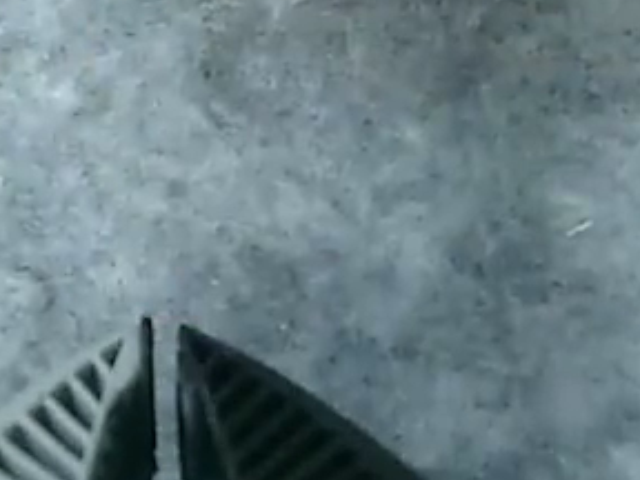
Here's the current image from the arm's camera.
The surface at (x=454, y=407) appears at a camera distance of 15.5 cm.
The surface at (x=581, y=194) and the surface at (x=432, y=343) are 3.4 cm apart.
The vector from the surface at (x=454, y=407) to the surface at (x=281, y=63) has a length of 6.2 cm.
In camera coordinates, the surface at (x=581, y=194) has a depth of 16.2 cm.
From the lens, the surface at (x=445, y=105) is about 16.5 cm away.
